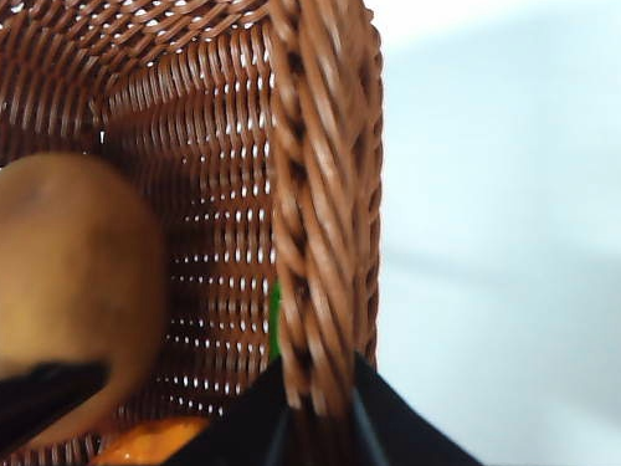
Question: Estimate the true distance between the potato at (50,278) and the spot at (20,75). I need it in cm. Not visible? Then just say "can't see it".
Answer: 10.7 centimeters

